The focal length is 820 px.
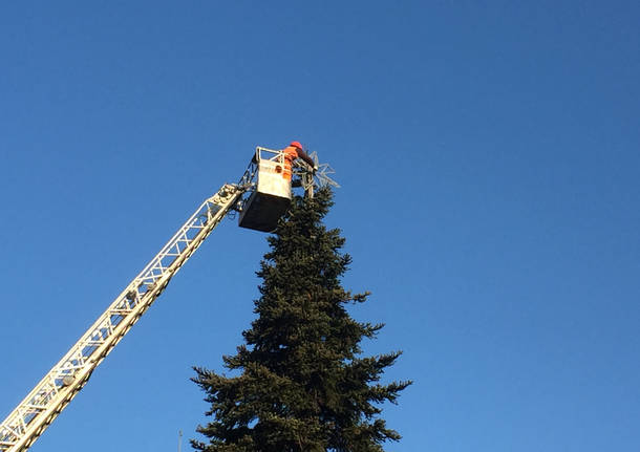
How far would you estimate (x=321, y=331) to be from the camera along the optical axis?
36969 millimetres

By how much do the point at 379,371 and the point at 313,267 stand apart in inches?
239

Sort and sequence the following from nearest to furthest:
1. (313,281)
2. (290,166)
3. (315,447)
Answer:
(315,447) → (313,281) → (290,166)

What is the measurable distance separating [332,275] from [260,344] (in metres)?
4.97

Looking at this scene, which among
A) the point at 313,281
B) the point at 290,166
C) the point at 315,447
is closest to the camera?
the point at 315,447

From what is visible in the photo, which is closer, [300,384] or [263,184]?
[300,384]

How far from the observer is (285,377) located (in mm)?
35281

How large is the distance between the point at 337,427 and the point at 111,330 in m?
14.8

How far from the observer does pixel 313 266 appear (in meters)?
39.5

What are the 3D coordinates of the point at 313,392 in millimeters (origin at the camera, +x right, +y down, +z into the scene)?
(-298, 7290, 35906)

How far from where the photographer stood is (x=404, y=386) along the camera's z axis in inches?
1415

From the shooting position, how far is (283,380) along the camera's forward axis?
3466 cm

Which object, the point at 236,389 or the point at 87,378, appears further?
the point at 87,378

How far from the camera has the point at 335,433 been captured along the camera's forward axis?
35.6 m

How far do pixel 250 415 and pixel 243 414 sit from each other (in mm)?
270

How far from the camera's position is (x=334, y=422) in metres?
36.3

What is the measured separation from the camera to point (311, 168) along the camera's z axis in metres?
48.8

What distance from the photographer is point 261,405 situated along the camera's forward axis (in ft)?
112

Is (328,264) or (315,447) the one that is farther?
(328,264)

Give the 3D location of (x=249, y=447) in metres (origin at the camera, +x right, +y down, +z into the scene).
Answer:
(-2.88, 9.01, 33.44)

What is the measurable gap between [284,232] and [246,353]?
23.0 feet

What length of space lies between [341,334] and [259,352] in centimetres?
395

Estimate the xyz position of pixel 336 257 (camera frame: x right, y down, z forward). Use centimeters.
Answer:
(80, 155, 4034)
